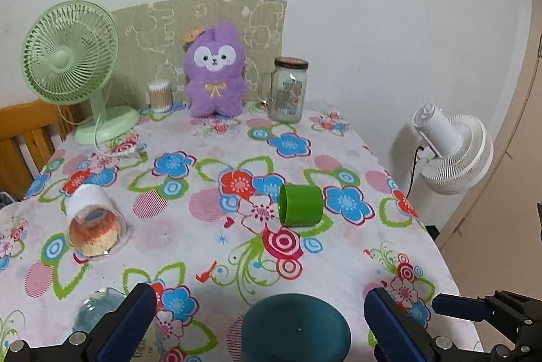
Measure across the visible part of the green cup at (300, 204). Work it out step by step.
Real size ≈ 4.9 cm
Opposite edges: (300, 185), (300, 225)
Apparent size = 225 - 185 = 40 px
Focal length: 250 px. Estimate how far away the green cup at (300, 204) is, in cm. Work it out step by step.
Depth = focal length · real size / apparent size = 250 · 4.9 / 40 = 30.6 cm
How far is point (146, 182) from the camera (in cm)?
36.7
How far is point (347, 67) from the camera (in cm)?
57.9
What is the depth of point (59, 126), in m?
0.508
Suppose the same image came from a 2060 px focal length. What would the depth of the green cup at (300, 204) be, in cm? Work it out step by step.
Depth = focal length · real size / apparent size = 2060 · 4.9 / 40 = 252.3 cm
